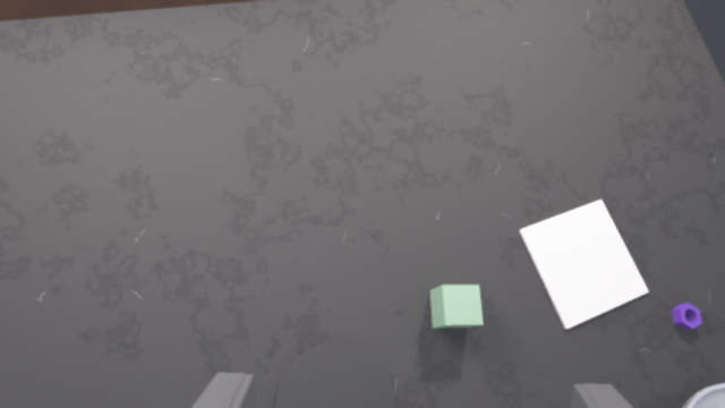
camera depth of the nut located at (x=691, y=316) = 44.4 cm
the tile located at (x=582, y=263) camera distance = 44.1 cm
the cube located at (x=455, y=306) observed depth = 37.9 cm
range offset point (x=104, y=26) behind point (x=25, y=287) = 7.3 cm
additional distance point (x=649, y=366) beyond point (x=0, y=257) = 6.9 cm
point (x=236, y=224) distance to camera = 39.7 cm
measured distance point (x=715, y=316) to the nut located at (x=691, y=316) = 2.9 cm
